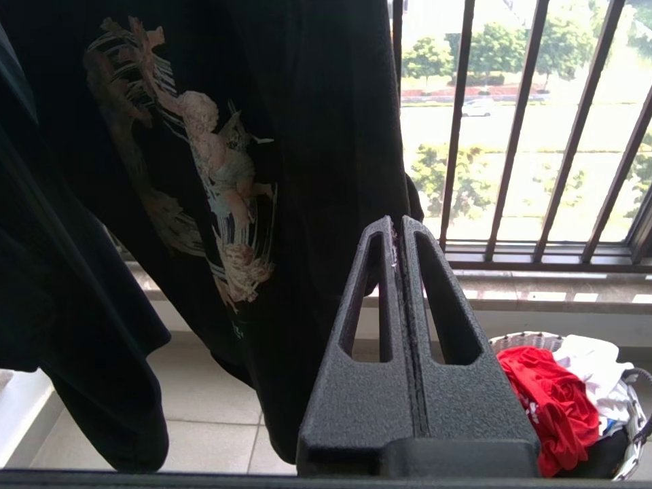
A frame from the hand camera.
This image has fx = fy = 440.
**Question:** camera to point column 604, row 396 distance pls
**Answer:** About 80.9 cm.

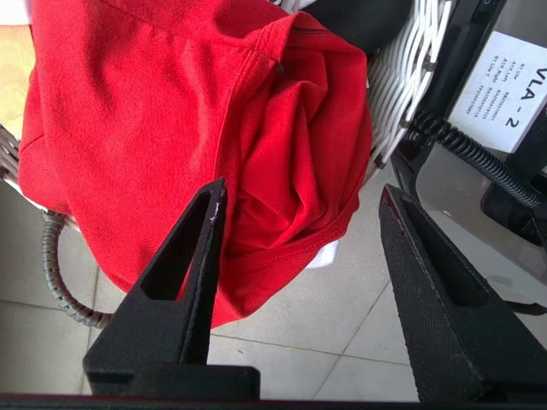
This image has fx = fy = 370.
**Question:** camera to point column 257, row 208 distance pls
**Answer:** About 20.6 cm.

